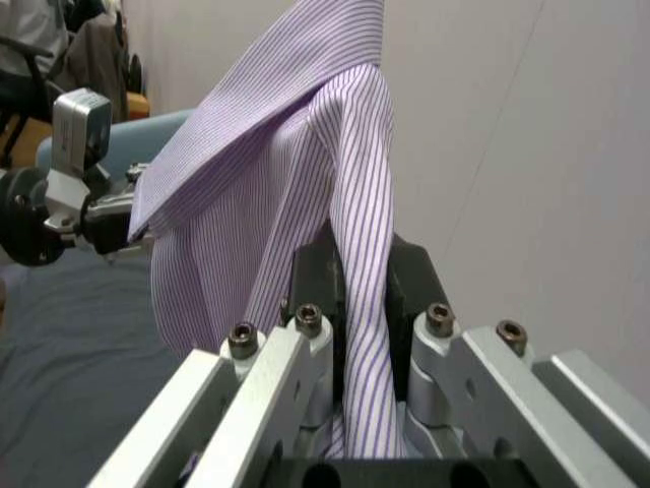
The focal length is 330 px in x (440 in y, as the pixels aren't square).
Q: Tell me if pixel (273, 249) is beyond 30 centimetres from the camera.
Options: No | Yes
A: No
Q: Tell me the distance from the viewpoint to pixel (554, 190).
Options: 23.8 centimetres | 96.4 centimetres | 47.9 centimetres
A: 47.9 centimetres
Q: Find the depth of pixel (607, 27).
Options: 19.9 centimetres | 43.7 centimetres | 95.9 centimetres | 9.1 centimetres
A: 43.7 centimetres
Q: Which is at less depth: pixel (506, 38) or pixel (396, 339)?
Options: pixel (396, 339) | pixel (506, 38)
A: pixel (396, 339)
Q: From where this photo was taken, how far away is pixel (538, 73)?
Options: 49.9 centimetres | 25.2 centimetres
A: 49.9 centimetres
